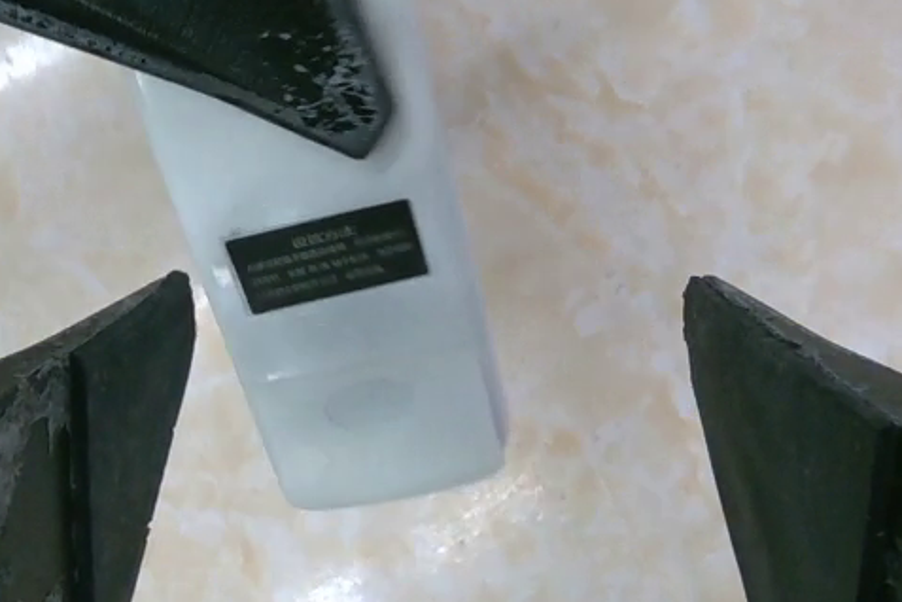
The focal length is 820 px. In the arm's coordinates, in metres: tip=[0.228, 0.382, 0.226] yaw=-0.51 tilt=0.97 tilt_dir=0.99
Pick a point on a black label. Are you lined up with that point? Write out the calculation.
Black label: at (339, 254)
Going straight down, the gripper lands at: (432, 290)
Error right in the image ~ -0.018 m
Error up in the image ~ 0.007 m
Image right, in the arm's axes = (cos(yaw), sin(yaw)) = (cos(-0.51), sin(-0.51)) = (0.873, -0.488)
Image up, in the arm's axes = (-sin(yaw), cos(yaw)) = (0.488, 0.873)
Move = error right * image right + error up * image up = -0.018 * (0.873, -0.488) + 0.007 * (0.488, 0.873) = (-0.012, 0.015) m
Goal = tip + move = (0.228, 0.382) + (-0.012, 0.015) = (0.216, 0.397) m
Distance to move = sqrt((-0.012)**2 + 0.015**2) = 0.019 m
Lined up (within 0.02 m)? 0.019 < 0.02, so yes
